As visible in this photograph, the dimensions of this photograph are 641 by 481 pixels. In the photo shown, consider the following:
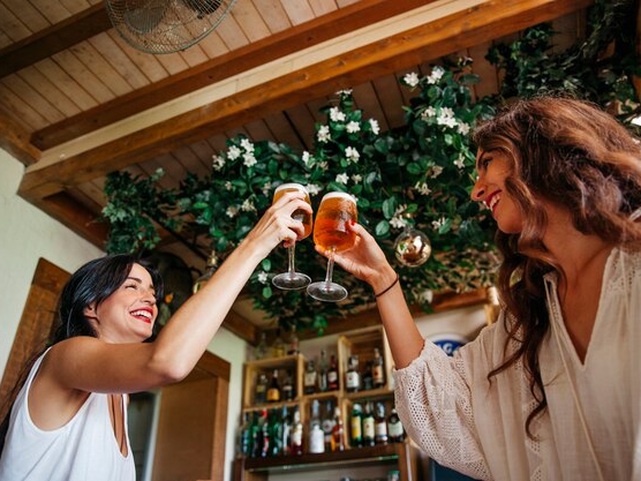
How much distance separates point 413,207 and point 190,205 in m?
1.15

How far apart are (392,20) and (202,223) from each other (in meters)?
1.25

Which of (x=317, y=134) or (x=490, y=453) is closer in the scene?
(x=490, y=453)

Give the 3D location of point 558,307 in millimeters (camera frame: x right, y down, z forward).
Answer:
(458, 129, 990)

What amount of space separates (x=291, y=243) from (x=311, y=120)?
5.35 feet

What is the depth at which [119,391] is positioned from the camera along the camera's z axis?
1068 millimetres

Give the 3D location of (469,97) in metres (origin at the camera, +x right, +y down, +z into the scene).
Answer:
(0.62, -0.60, 2.16)

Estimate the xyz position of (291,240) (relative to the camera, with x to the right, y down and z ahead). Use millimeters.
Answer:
(-67, 0, 1195)

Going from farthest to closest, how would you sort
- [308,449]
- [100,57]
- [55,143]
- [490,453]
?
[308,449] → [55,143] → [100,57] → [490,453]

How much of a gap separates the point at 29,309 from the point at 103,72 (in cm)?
135

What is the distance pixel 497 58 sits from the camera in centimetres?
224

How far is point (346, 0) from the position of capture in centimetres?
221

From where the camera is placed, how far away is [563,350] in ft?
3.10

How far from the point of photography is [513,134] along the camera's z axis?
1.16m

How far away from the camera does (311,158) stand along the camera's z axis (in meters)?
2.26

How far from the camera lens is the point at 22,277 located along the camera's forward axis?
9.43 ft

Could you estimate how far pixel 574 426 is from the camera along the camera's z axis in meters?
0.88

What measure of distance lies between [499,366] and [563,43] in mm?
1820

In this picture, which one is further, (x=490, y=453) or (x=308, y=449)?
(x=308, y=449)

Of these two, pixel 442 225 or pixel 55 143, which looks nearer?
pixel 442 225

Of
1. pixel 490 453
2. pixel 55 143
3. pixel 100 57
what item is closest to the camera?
pixel 490 453

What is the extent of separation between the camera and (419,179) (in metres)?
2.21

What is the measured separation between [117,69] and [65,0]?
0.39 meters
